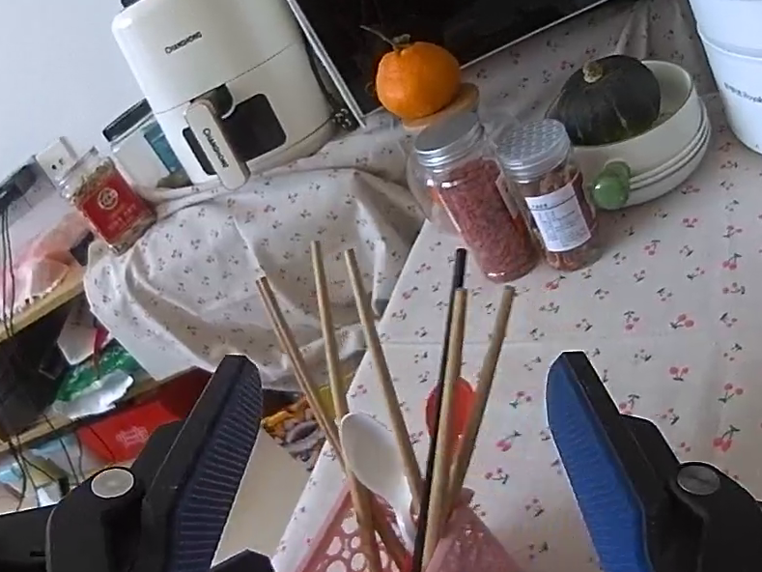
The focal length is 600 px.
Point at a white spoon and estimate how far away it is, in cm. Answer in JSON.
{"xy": [367, 443], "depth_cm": 26.7}
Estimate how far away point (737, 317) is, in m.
0.363
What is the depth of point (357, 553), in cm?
28.0
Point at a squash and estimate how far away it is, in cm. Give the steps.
Pixel: (415, 75)
Endpoints: (377, 64), (454, 96)
Apparent span = sqrt((454 - 377)^2 + (96 - 64)^2) = 83 px
Real span: about 7.9 cm
Distance = focal length * real span / apparent span = 600 * 7.9 / 83 = 57.1 cm
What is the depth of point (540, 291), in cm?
48.8
